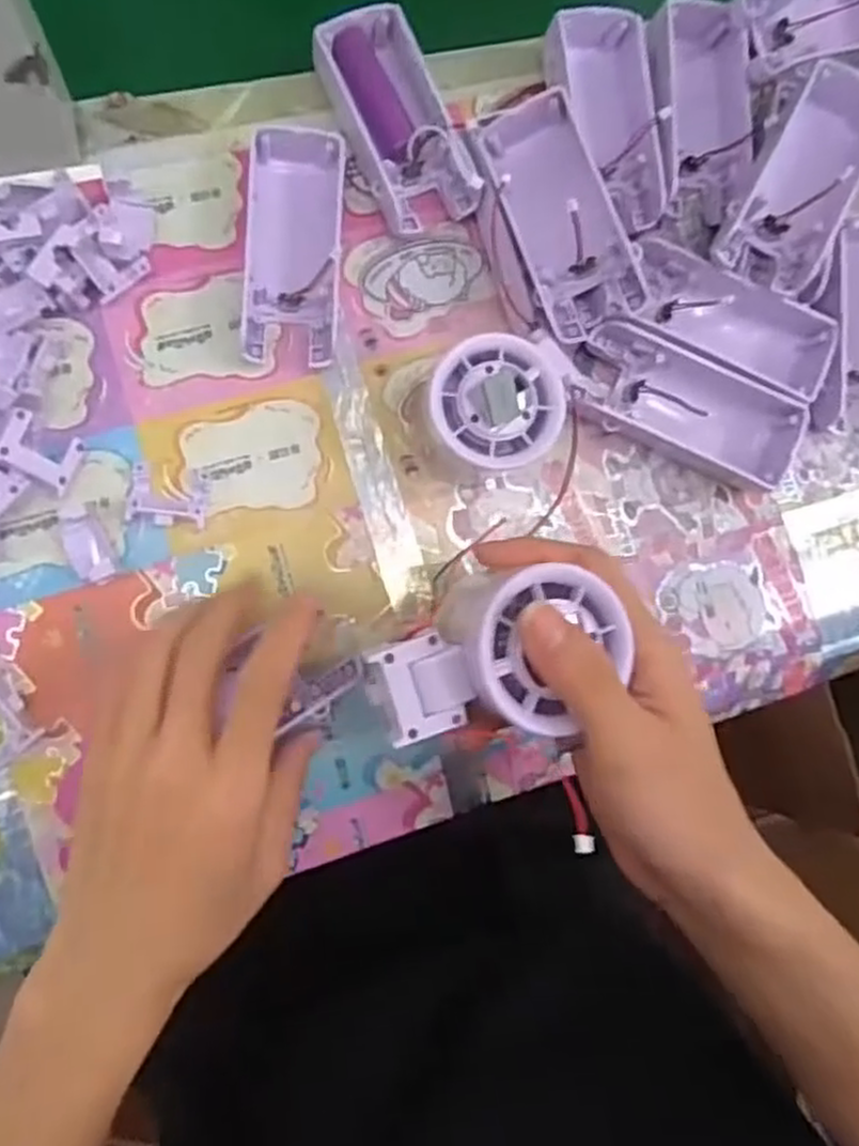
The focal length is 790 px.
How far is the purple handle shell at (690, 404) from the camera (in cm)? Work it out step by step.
Edges: (583, 347), (796, 452)
Real size ≈ 11.7 cm
Apparent size = √((796 - 583)² + (452 - 347)²) = 237 px
Depth = focal length × real size / apparent size = 790 × 11.7 / 237 = 39.0 cm
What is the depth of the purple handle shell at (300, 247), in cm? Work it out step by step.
Edges: (324, 130), (310, 368)
Real size ≈ 11.2 cm
Apparent size = √((324 - 310)² + (368 - 130)²) = 238 px
Depth = focal length × real size / apparent size = 790 × 11.2 / 238 = 37.2 cm
